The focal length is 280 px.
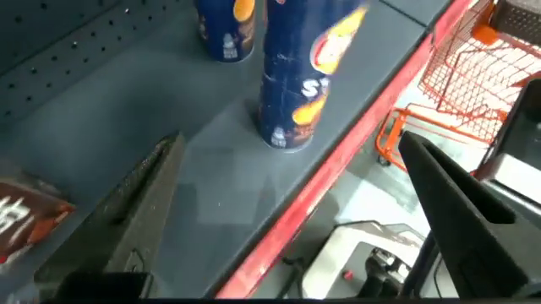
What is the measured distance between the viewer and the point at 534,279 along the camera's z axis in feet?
0.203

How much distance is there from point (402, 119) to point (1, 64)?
1454 millimetres

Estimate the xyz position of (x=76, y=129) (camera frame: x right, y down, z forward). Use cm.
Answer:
(-21.0, -2.7, 29.5)

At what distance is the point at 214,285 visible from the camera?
0.832 feet

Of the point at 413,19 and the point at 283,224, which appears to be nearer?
the point at 283,224

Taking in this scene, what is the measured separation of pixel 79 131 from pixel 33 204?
0.103 m

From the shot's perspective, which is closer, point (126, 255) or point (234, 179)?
point (126, 255)

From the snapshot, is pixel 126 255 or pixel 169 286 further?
pixel 169 286

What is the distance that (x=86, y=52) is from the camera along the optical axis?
1.002 ft

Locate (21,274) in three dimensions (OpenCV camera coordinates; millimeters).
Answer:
(-216, 104, 235)

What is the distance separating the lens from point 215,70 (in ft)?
1.117

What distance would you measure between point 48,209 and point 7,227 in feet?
0.096

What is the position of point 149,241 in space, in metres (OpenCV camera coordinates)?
(-0.040, 0.028, 0.089)

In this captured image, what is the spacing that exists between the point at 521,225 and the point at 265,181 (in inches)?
9.13

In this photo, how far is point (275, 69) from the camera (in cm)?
19.1

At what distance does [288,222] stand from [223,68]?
0.663 ft

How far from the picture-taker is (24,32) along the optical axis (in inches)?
9.97

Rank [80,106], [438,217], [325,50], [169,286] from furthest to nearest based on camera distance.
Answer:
[80,106], [169,286], [325,50], [438,217]

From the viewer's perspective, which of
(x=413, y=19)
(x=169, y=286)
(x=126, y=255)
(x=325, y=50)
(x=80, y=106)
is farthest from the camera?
(x=413, y=19)

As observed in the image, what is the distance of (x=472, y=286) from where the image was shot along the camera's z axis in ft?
0.258

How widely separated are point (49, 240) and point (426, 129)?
1.497 metres

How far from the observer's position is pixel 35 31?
10.19 inches

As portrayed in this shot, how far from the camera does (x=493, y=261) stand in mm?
72
